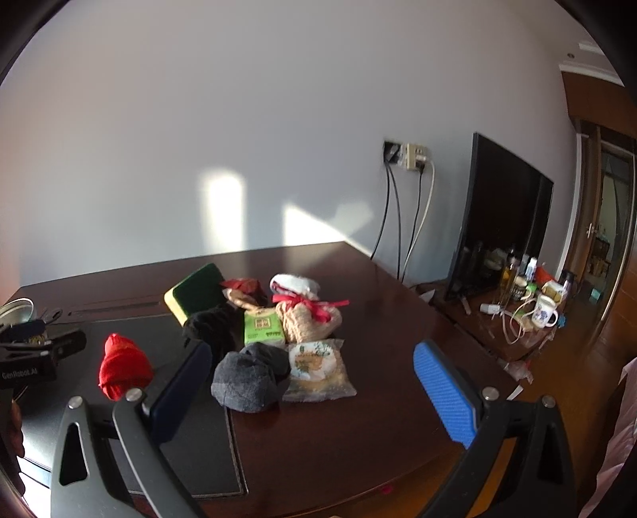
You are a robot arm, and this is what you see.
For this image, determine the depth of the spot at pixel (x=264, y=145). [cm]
53.2 cm

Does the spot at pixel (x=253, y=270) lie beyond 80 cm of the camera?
No

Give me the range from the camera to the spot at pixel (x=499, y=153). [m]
0.522 m

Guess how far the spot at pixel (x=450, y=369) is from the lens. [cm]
7.7 cm

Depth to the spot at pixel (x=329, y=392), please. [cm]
22.6 cm

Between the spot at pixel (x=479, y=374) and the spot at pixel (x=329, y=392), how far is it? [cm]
20.7 cm

